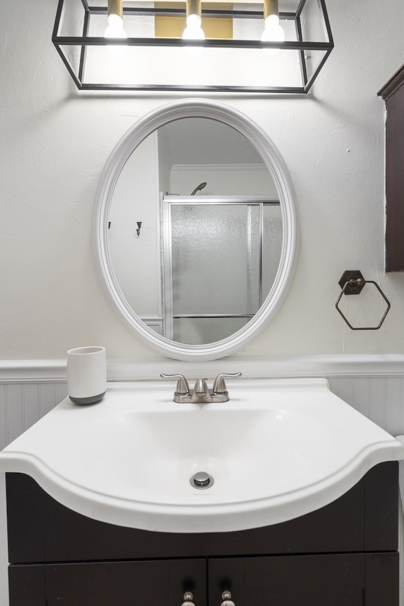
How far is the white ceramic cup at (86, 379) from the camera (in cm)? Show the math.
Edges: (86, 346), (86, 405)
True size: about 15.4 cm
Size in the image = 405 - 346 = 59 px
Focal length: about 320 px
Distance from the camera = focal length * true size / size in the image = 320 * 15.4 / 59 = 83.5 cm
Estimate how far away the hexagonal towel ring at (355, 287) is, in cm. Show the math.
Edges: (358, 270), (358, 331)
True size: about 19.3 cm
Size in the image = 331 - 270 = 61 px
Distance from the camera = focal length * true size / size in the image = 320 * 19.3 / 61 = 101.2 cm
